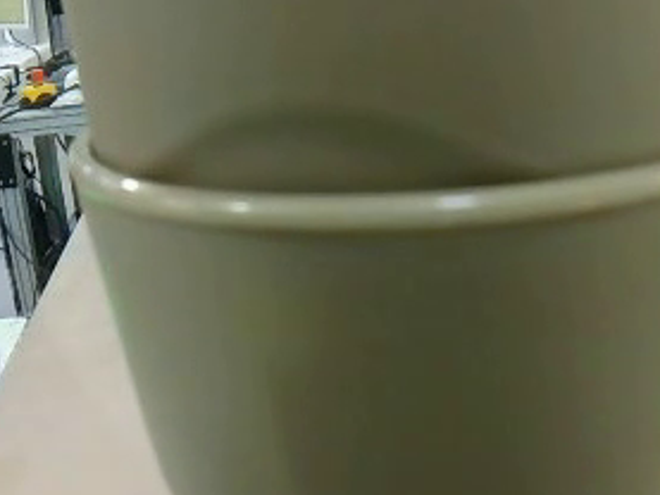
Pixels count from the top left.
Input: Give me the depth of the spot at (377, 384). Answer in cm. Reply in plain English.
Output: Measured from the camera, the spot at (377, 384) is 6.5 cm away.
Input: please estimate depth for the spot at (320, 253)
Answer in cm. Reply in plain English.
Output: The distance from the camera to the spot at (320, 253) is 6.1 cm.
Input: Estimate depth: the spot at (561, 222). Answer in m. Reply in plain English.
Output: The spot at (561, 222) sits 0.059 m from the camera.
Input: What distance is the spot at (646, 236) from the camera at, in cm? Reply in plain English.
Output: Measured from the camera, the spot at (646, 236) is 6.1 cm away.
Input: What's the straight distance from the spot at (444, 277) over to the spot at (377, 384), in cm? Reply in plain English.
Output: Measured point to point, the spot at (444, 277) and the spot at (377, 384) are 1.1 cm apart.
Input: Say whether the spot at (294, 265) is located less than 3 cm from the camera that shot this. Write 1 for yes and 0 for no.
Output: 0
